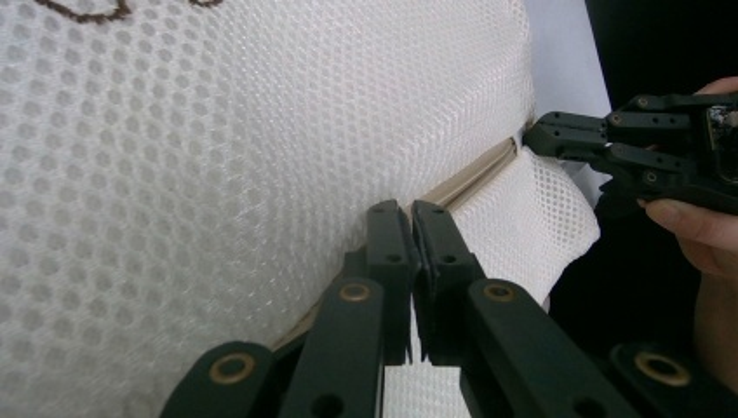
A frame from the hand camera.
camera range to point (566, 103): 30 cm.
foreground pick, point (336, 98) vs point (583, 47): Point (336, 98).
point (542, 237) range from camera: 21 cm.
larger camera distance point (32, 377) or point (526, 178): Point (526, 178).
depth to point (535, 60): 28 cm.
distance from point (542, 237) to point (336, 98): 15 cm.
